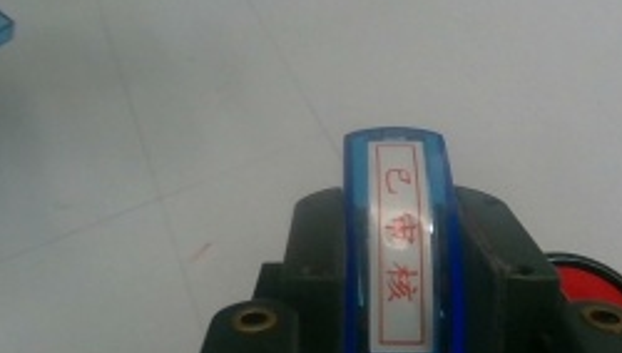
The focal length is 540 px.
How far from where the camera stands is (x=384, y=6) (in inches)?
13.76

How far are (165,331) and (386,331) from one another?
17.0 cm

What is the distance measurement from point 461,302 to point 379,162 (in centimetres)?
3.0

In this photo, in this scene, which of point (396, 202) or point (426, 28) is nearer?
point (396, 202)

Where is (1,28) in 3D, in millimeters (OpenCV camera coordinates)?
(-132, -63, 243)

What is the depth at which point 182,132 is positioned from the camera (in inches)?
12.03

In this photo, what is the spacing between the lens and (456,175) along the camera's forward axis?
26.4 centimetres

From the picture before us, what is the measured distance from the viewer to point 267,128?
29.9 centimetres

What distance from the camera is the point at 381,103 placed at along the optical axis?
29.9cm

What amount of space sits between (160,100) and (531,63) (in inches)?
8.44

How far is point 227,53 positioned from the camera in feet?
1.119

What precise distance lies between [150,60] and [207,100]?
0.056 metres

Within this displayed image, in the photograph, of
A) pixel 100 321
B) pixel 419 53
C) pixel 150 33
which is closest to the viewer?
pixel 100 321

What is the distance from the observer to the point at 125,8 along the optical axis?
38.2 centimetres

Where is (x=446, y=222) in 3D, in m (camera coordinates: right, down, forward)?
(0.024, 0.008, 0.092)

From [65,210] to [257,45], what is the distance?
146 mm

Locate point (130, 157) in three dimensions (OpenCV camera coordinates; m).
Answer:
(-0.096, -0.010, 0.299)

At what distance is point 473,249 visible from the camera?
0.084 m

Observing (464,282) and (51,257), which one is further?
(51,257)

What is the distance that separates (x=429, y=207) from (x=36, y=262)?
0.233 metres

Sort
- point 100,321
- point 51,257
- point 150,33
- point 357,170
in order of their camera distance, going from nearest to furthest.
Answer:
point 357,170, point 100,321, point 51,257, point 150,33

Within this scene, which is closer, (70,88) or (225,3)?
(70,88)

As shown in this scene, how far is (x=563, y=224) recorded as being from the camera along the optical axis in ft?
0.785
